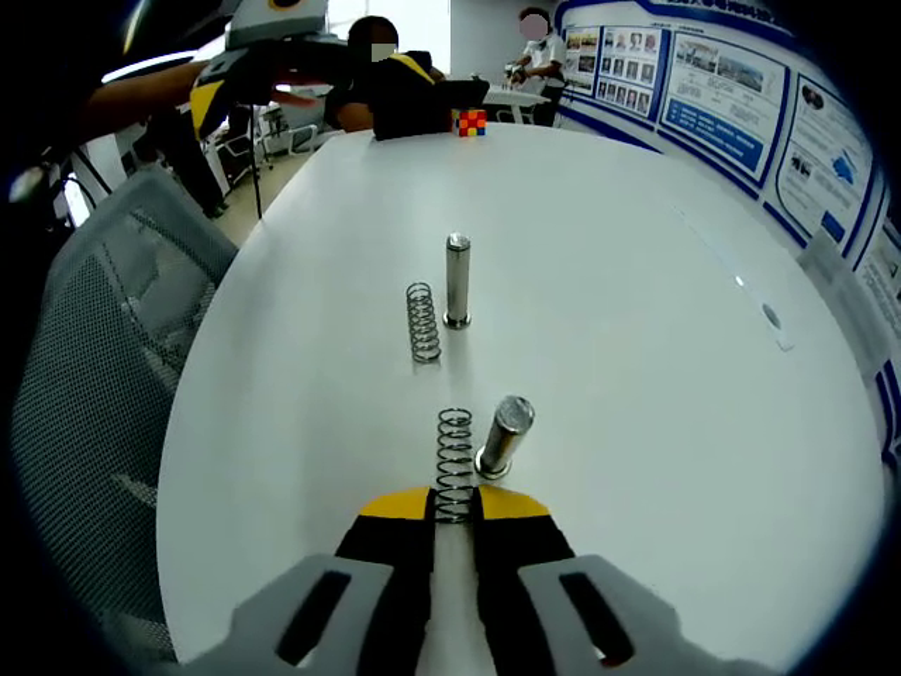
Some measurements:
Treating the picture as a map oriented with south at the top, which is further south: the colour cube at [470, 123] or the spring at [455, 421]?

the colour cube

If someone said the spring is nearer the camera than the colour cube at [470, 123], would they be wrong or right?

right

